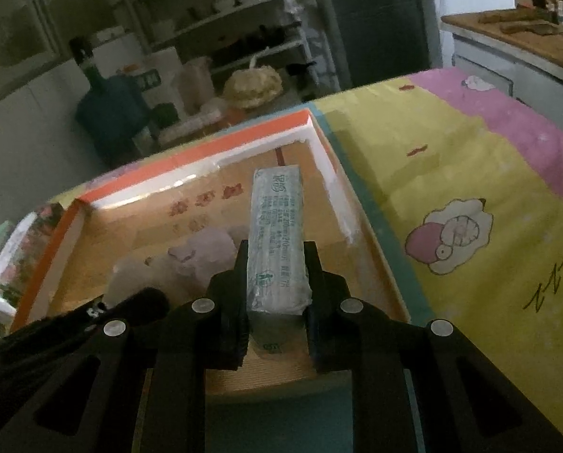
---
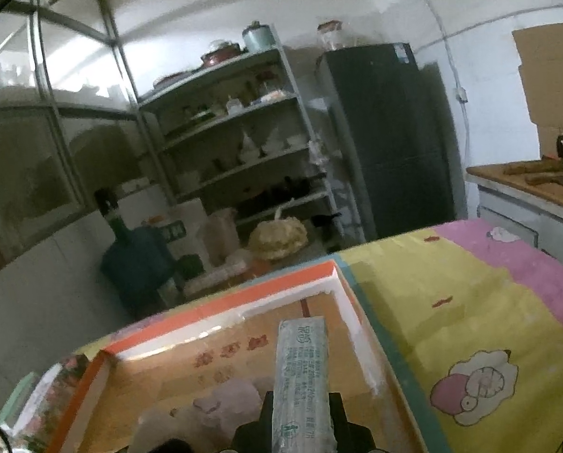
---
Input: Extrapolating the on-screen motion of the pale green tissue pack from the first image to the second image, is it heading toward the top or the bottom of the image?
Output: the bottom
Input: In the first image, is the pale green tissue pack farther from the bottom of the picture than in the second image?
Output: yes
